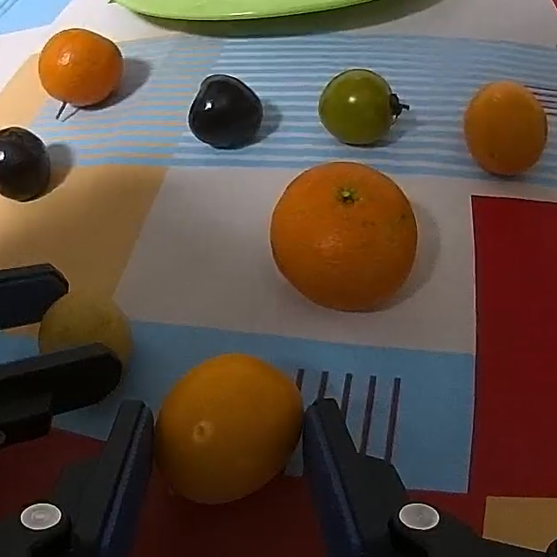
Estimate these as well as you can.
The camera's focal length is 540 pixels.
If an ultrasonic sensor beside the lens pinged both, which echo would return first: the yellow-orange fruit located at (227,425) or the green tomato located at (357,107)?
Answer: The yellow-orange fruit
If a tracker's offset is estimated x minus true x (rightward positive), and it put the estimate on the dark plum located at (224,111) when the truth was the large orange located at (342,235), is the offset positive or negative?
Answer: Negative
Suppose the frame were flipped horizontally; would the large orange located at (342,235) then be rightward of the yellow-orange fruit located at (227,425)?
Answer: No
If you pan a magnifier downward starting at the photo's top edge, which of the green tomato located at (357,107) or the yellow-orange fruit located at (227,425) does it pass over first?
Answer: The green tomato
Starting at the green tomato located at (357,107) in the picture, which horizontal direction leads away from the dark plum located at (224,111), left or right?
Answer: Right
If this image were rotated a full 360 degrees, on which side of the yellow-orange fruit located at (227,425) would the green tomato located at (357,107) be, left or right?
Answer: Right
